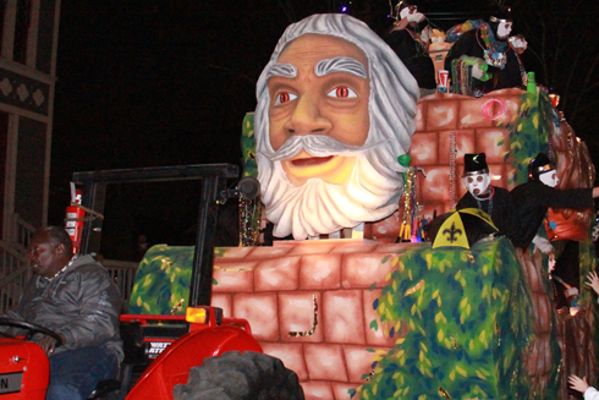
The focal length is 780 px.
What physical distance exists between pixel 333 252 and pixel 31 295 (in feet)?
5.99

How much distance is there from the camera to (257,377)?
12.1ft

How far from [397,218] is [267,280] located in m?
1.49

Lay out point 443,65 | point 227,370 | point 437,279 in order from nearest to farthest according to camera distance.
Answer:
point 227,370, point 437,279, point 443,65

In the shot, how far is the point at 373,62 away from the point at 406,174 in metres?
0.87

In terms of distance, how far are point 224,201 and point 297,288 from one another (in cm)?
107

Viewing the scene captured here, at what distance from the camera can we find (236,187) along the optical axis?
3.97 meters

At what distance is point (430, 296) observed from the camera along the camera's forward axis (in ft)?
14.5

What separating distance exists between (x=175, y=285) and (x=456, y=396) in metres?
2.01

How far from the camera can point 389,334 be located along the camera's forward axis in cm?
455

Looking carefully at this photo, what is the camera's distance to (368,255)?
4716mm

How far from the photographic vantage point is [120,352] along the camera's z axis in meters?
3.84

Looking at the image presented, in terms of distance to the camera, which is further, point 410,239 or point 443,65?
point 443,65

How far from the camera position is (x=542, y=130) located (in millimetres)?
5722

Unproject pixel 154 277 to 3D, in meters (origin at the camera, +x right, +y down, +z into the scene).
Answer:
(-0.99, 0.53, 5.35)

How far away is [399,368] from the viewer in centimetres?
453

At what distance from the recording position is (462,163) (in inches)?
230

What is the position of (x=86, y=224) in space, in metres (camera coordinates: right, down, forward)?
(-1.18, 0.14, 4.37)

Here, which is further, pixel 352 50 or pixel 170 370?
pixel 352 50

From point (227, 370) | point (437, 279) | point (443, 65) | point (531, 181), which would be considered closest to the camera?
point (227, 370)

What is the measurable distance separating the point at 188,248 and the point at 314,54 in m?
1.71

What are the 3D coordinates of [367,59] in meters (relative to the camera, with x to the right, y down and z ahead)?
(0.51, -1.05, 5.81)

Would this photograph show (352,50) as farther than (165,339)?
Yes
